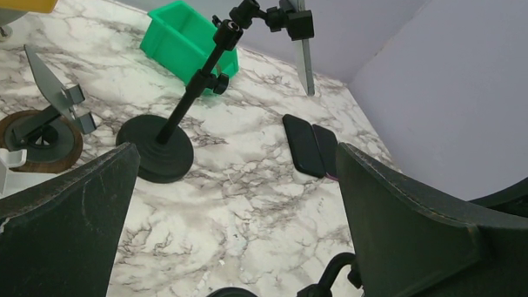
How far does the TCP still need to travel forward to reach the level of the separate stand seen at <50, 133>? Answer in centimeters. 15.4
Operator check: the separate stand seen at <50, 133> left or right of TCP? left
